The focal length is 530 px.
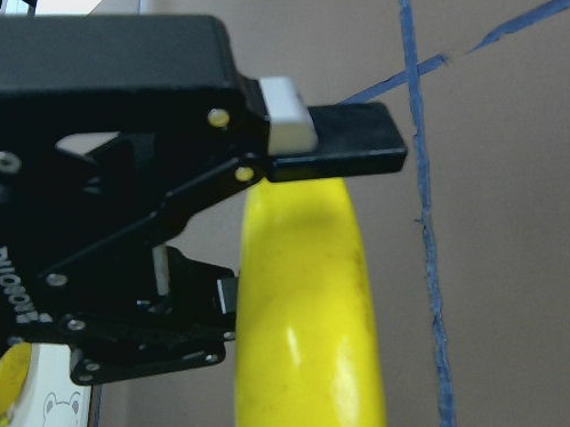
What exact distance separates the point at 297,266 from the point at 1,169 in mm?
79

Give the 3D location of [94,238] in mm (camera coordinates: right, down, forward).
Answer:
(-50, 6, 137)

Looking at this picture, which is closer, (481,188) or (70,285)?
(70,285)

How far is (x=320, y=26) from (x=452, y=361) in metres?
0.297

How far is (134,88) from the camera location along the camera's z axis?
10.4 centimetres

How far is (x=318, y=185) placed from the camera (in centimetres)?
16.6

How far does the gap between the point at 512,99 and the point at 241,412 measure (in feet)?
0.866

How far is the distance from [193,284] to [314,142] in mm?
94

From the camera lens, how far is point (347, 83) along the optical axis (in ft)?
1.377

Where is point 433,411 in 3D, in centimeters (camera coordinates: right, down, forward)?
(8.6, 11.5, 30.8)

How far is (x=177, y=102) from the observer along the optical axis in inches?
4.16

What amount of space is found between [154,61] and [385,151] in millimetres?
61

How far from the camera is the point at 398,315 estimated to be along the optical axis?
0.339m

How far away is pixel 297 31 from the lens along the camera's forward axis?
47.9 centimetres

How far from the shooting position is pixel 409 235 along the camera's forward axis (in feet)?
1.141

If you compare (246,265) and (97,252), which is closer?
(97,252)

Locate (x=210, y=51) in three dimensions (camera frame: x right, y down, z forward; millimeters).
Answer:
(-15, -33, 107)

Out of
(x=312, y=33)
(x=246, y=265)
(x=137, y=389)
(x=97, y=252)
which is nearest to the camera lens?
(x=97, y=252)

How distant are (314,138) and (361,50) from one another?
1.020ft

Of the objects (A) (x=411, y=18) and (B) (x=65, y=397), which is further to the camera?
(B) (x=65, y=397)

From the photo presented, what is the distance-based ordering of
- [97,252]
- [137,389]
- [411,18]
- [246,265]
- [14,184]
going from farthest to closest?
[137,389] → [411,18] → [246,265] → [97,252] → [14,184]

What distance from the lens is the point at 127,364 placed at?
0.209m

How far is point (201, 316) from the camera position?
0.648 feet
